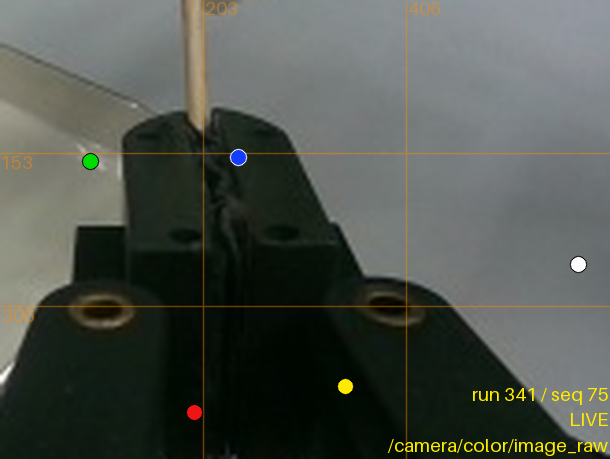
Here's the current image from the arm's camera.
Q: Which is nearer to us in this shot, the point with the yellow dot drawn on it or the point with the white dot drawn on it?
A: the point with the yellow dot drawn on it
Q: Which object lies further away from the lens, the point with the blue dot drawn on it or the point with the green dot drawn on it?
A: the point with the green dot drawn on it
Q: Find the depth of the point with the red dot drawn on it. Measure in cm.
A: approximately 8.1 centimetres
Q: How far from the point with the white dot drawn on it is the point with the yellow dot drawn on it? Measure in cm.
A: approximately 22.6 centimetres
